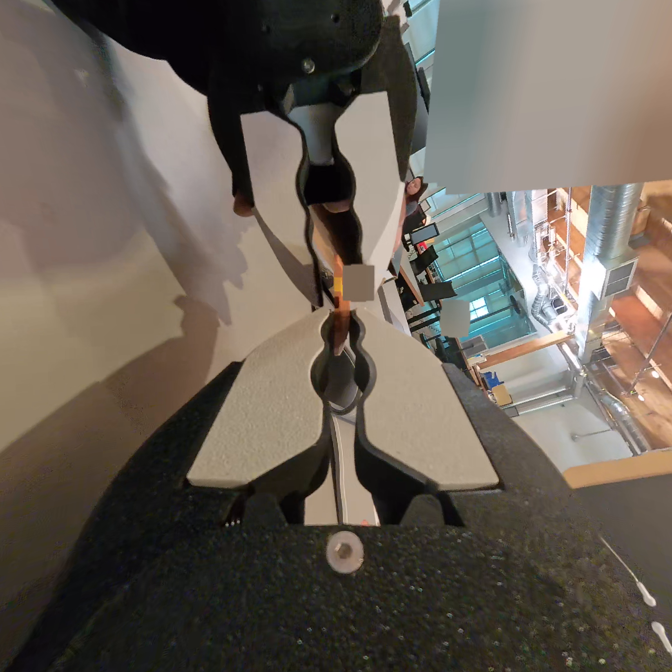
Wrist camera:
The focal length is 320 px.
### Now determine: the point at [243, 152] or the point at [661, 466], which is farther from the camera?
The point at [661, 466]

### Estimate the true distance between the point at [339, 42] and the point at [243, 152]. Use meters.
0.062 m

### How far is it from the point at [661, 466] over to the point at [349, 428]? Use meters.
0.495 m

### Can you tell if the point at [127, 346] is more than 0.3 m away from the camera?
No

